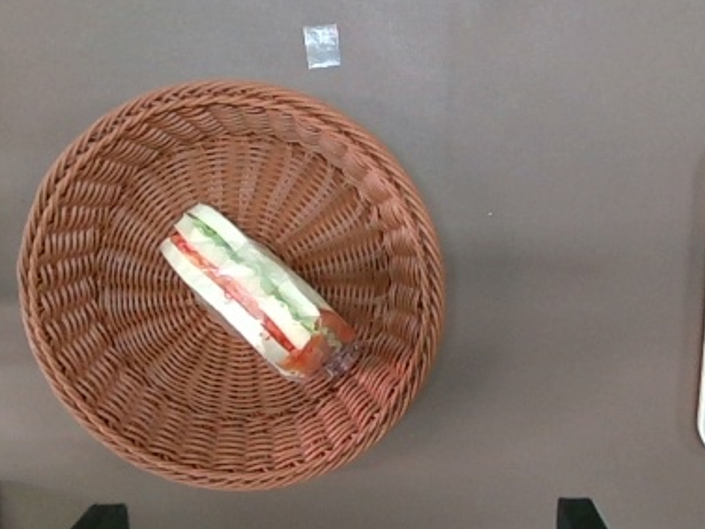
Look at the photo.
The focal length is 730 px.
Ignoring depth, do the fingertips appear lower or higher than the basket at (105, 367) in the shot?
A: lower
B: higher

A: lower

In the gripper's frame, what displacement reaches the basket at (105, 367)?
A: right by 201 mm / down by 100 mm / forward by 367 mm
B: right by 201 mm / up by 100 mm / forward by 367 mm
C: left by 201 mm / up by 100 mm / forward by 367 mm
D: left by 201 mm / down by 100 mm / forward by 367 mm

D: left by 201 mm / down by 100 mm / forward by 367 mm

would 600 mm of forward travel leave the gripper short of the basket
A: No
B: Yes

A: No

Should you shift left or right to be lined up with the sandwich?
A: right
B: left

B: left

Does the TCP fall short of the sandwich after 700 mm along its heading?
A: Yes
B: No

B: No

